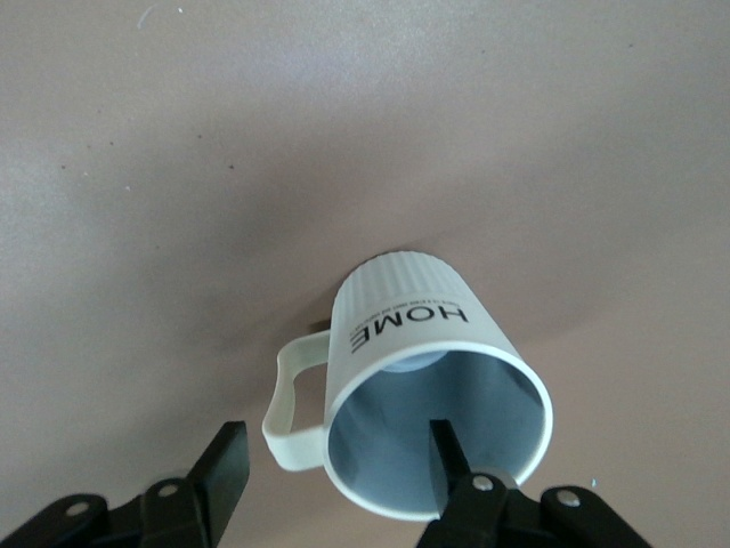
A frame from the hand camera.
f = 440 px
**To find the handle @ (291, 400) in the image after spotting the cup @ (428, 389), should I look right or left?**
left

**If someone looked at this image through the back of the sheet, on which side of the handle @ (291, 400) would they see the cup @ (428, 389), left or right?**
left

